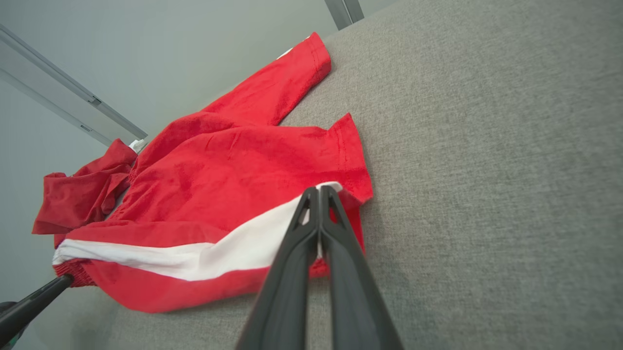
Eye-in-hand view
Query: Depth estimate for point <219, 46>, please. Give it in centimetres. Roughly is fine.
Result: It's roughly 66 centimetres from the lens.
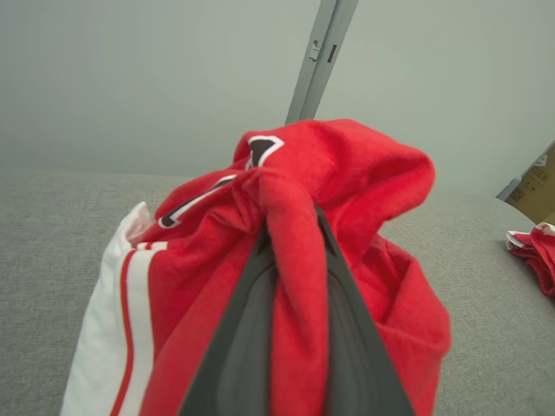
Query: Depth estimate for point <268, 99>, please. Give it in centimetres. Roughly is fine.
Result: It's roughly 55 centimetres from the lens.
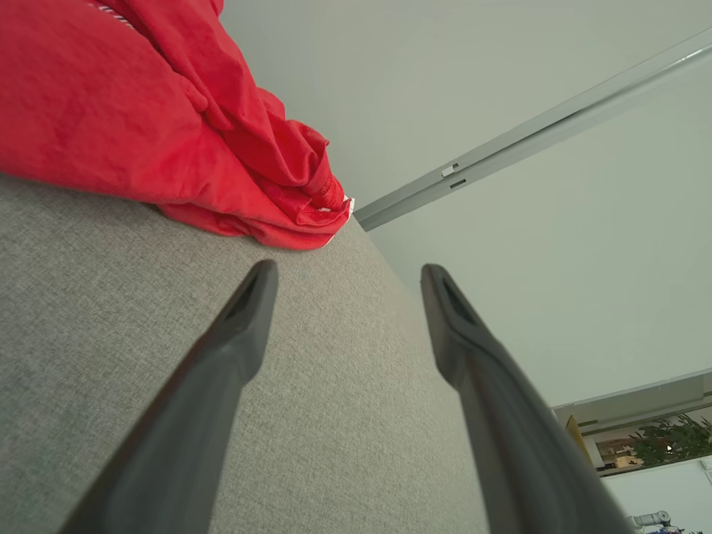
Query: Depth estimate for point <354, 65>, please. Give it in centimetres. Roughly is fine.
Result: It's roughly 57 centimetres from the lens.
